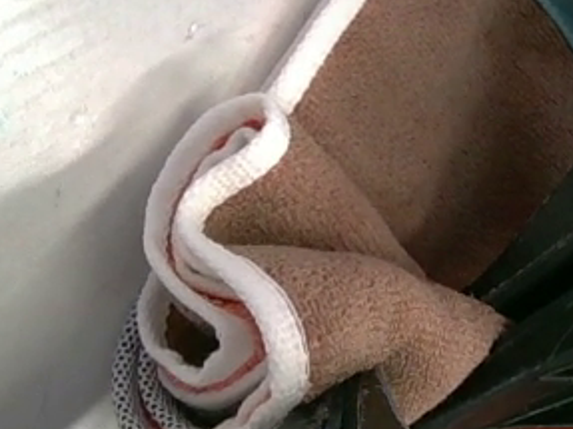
Question: Could you check if the surface at (498, 130) is closer to the camera than 0.085 m?
Answer: No

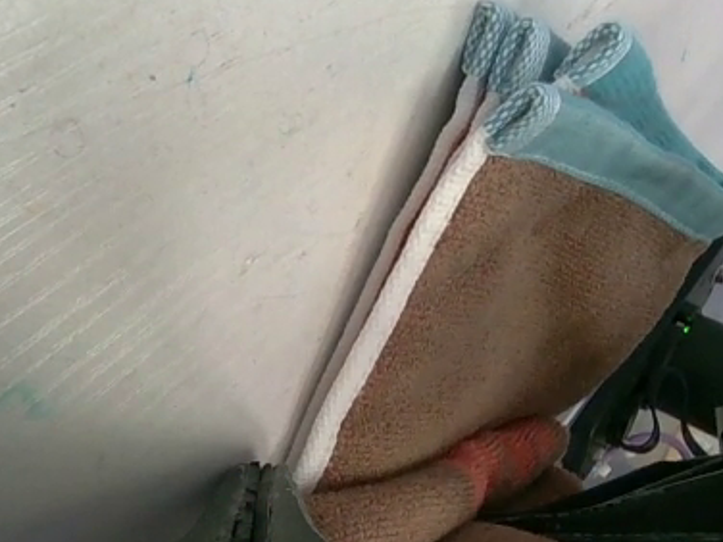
Question: Could you check if the surface at (400, 366) is closer to the camera than 0.3 m?
Answer: Yes

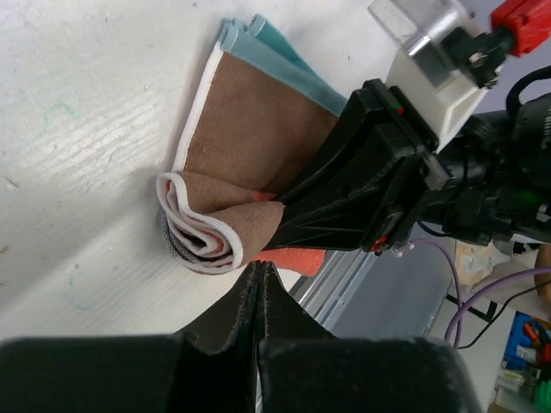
Question: Could you check if the surface at (423, 332) is closer to the camera than 1 m?
Answer: Yes

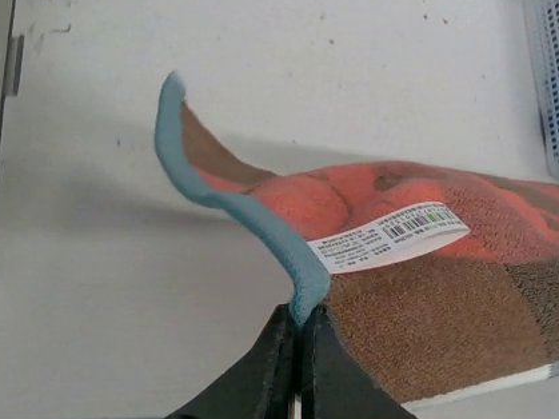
Question: Could you check if the surface at (216, 144) is closer to the camera than 1 m?
Answer: Yes

